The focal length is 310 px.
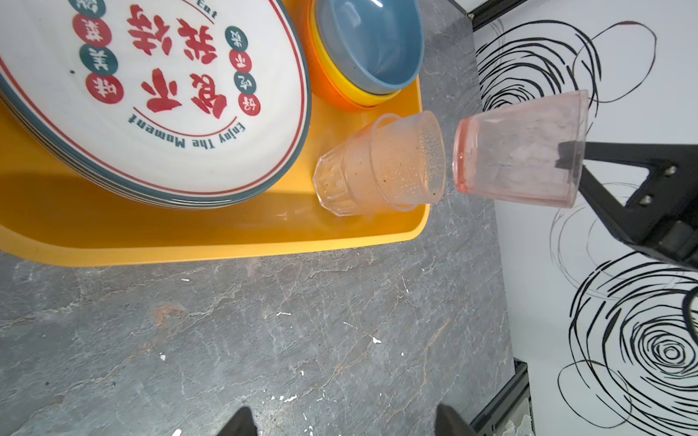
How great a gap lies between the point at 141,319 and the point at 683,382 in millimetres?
788

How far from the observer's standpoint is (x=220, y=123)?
0.241 meters

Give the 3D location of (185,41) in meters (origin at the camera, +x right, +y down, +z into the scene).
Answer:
(-0.119, -0.119, 0.234)

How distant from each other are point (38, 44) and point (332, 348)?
302 mm

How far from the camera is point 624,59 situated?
0.567m

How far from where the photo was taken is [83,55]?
190mm

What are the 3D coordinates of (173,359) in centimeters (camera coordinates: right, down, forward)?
(-12.9, 9.8, 22.0)

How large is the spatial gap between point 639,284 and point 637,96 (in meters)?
0.304

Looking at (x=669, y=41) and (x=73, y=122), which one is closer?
(x=73, y=122)

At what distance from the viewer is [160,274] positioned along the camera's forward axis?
0.733 ft

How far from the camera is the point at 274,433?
263mm

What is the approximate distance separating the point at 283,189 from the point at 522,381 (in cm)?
65.6

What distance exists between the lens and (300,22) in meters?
0.295

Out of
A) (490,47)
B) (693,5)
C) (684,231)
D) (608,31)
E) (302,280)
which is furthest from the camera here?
(490,47)

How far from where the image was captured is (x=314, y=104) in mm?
343

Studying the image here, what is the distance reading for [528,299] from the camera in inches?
26.24

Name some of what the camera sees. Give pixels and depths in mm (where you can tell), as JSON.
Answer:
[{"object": "tabletop", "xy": [194, 344], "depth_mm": 231}, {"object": "pink cup", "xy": [522, 152], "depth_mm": 220}, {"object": "clear cup", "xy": [382, 166]}]

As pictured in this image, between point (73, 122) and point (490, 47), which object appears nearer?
point (73, 122)
